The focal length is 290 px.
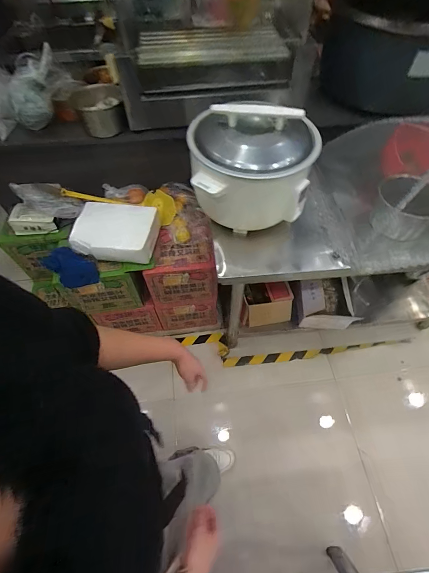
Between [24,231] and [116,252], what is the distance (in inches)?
15.23

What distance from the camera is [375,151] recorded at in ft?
3.024

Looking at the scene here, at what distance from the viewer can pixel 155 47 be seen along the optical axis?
2.539 feet

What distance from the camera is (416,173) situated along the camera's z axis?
34.02 inches

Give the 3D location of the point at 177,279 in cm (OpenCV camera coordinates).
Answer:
(-13.7, -2.5, 106.8)

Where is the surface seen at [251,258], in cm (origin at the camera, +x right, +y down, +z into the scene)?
(11.8, -9.0, 93.2)

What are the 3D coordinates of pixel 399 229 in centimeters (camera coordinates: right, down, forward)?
(54.6, -16.7, 85.7)

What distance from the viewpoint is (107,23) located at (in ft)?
5.127

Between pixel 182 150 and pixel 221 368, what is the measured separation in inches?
38.30

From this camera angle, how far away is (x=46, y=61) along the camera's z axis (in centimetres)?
86.5

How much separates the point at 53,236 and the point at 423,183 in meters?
1.199

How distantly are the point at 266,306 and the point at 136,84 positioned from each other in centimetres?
90.3

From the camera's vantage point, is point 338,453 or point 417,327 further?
point 417,327

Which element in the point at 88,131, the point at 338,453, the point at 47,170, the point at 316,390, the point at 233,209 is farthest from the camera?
the point at 316,390

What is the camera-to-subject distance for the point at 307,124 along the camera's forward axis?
0.729 metres

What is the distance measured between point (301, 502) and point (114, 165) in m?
1.457

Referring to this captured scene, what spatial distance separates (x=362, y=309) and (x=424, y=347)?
1.174 ft

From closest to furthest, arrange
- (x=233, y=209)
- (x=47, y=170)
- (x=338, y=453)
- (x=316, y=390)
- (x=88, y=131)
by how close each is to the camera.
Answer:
(x=233, y=209), (x=88, y=131), (x=47, y=170), (x=338, y=453), (x=316, y=390)

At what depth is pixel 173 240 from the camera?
1.076 meters

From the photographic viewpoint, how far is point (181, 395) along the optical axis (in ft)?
4.394

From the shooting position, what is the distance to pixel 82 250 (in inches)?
39.36

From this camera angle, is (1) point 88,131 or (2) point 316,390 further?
(2) point 316,390
